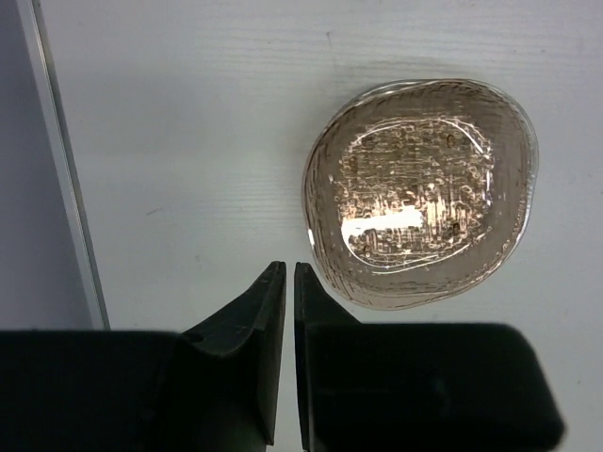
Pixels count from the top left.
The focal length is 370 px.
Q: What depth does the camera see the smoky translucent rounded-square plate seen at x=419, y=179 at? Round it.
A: About 25 cm.
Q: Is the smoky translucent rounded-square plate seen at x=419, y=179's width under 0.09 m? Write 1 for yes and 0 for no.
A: 0
